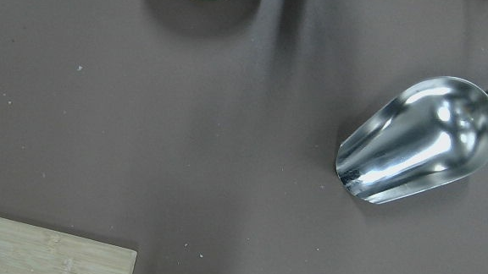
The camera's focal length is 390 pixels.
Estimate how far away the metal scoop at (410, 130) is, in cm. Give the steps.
Real size ≈ 9.3 cm
Opposite edges: (399, 95), (430, 188)
Size in pixels = √((430 − 399)² + (188 − 95)²) = 98 px
Depth = focal length × real size / size in pixels = 390 × 9.3 / 98 = 37.0 cm
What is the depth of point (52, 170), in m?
0.426
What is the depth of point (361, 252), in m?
0.388
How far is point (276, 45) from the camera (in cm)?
42.7
